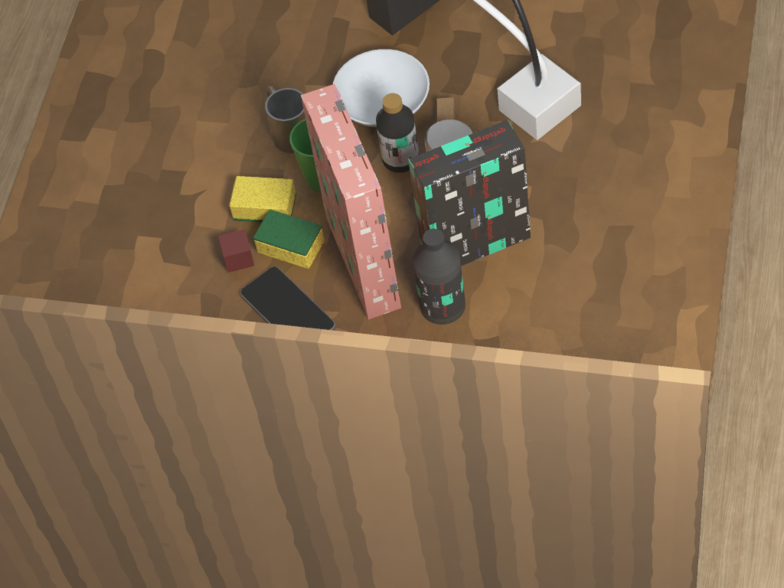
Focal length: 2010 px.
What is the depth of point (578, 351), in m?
2.953
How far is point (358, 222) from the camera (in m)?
2.818
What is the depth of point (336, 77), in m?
3.234
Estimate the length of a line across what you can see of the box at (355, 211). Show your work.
True size ≈ 36.2 cm
Edges: (329, 85), (377, 315)
Size in the image = √((377 - 329)² + (315 - 85)²) = 235 px
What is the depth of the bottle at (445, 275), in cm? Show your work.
True size ≈ 6.8 cm
Edges: (415, 279), (462, 273)
Size in the image = √((462 - 415)² + (279 - 273)²) = 47 px
Distance = focal length · true size / size in the image = 2010 · 6.8 / 47 = 290.8 cm
